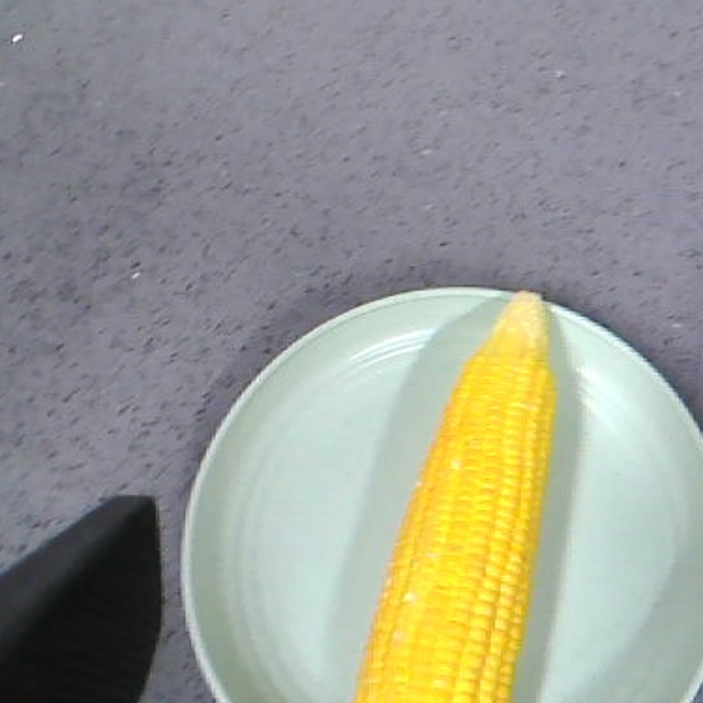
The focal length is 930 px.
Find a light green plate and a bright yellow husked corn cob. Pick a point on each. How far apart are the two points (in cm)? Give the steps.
Light green plate: at (312, 463), depth ≈ 36.7 cm
Bright yellow husked corn cob: at (437, 675), depth ≈ 29.2 cm
Difference in the image plane ≈ 7.6 cm
Depth difference = 36.7 - 29.2 = 7.5 cm
Total distance = √(difference in the image plane² + depth difference²) = √(7.6² + 7.5²) = 10.7 cm
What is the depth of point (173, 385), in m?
0.395
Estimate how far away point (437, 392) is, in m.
0.381
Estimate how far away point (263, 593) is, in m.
0.343
